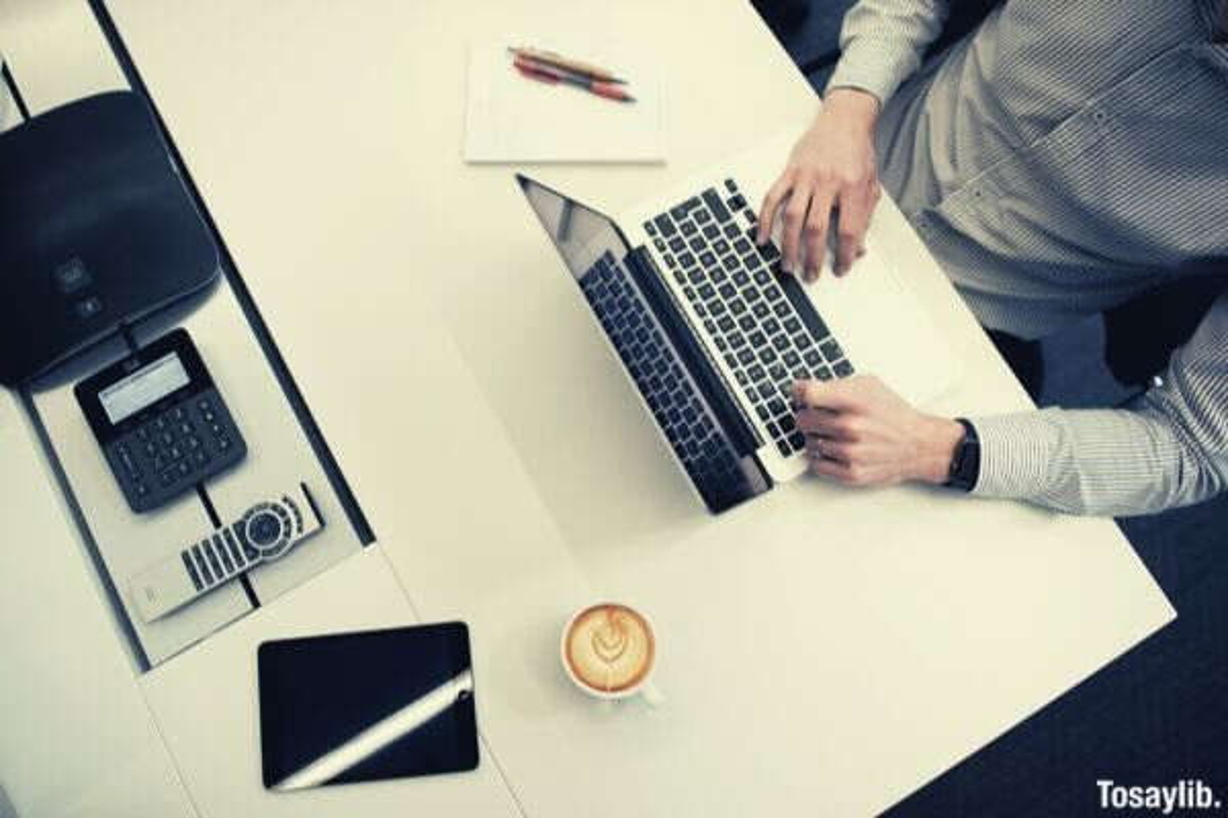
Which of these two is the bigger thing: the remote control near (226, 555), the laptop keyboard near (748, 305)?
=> the laptop keyboard
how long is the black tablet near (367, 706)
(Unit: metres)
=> around 0.21 metres
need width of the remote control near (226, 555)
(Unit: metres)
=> around 0.05 metres
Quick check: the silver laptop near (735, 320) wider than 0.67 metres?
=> nope
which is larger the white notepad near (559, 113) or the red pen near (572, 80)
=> the white notepad
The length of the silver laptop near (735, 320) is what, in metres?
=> around 0.47 metres
